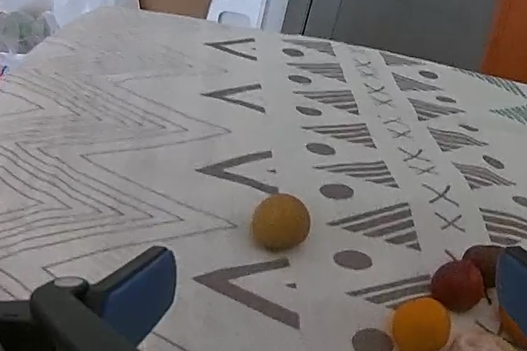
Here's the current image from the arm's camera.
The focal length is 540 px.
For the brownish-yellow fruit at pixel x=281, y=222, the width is 2.7 cm.
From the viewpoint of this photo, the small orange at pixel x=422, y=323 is 20.6 cm away.
